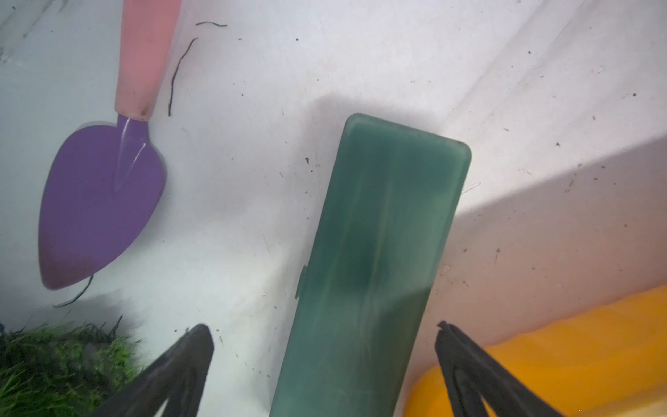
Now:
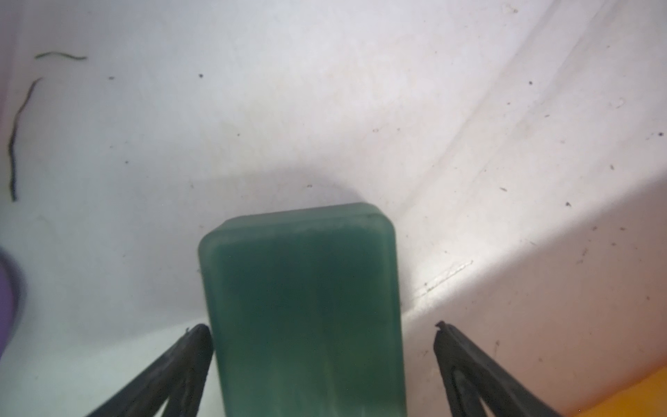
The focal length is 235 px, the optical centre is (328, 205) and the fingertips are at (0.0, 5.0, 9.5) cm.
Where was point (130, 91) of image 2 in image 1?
[250, 47]
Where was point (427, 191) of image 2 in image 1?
[448, 127]
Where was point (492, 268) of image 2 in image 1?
[496, 190]
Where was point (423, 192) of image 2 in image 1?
[445, 128]
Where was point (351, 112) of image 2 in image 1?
[396, 68]
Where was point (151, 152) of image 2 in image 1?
[259, 88]
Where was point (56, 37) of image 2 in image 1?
[210, 12]
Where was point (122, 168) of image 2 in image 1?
[239, 98]
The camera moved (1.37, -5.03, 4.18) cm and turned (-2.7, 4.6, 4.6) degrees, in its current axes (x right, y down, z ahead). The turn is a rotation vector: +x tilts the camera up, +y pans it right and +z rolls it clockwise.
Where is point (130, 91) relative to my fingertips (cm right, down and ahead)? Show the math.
In image 1: (250, 47)
Lens distortion: small
Corrected for the turn = (250, 47) rotated by (2.7, -4.6, -4.6) degrees = (211, 33)
Parallax in x = 211 − 130 = 81 px
Pixels from centre = 211 − 328 = -117 px
Depth = (focal length × move right − pixels from centre × move ahead) / parallax = (235 × 1.37 − (-117) × 4.18) / 81 = (321.95 − (-489.06)) / 81 = 811.01 / 81 = 10.0 cm
Right of the camera ≈ -8.5 cm
Down from the camera ≈ -4.6 cm
From the fingertips = (right, down, depth) − fingertips = (-8.5, -4.6, 10.0) − (0.0, 5.0, 9.5) = (-8.5, -9.6, 0.5) cm
If I closed now, would that point be between the fingertips? no
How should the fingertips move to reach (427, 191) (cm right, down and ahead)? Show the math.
In image 1: (448, 127)
Lens distortion: small
Corrected for the turn = (448, 127) rotated by (2.7, -4.6, -4.6) degrees = (420, 109)
Parallax in y = 109 − 191 = -82 px
Pixels from centre = 109 − 205 = -96 px
Depth = (focal length × move down − pixels from centre × move ahead) / parallax = (235 × (-5.03) − (-96) × 4.18) / (-82) = (-1182.05 − (-401.28)) / (-82) = -780.77 / (-82) = 9.5 cm
Right of the camera = (x − centre x) × depth / focal length = (427 − 328) × 9.5 / 235 = 4.0 cm
Down from the camera = (y − centre y) × depth / focal length = (191 − 205) × 9.5 / 235 = -0.6 cm
From the fingertips = (right, down, depth) − fingertips = (4.0, -0.6, 9.5) − (0.0, 5.0, 9.5) = (4.0, -5.6, 0.0) cm
If I closed now, would that point be between the fingertips? no
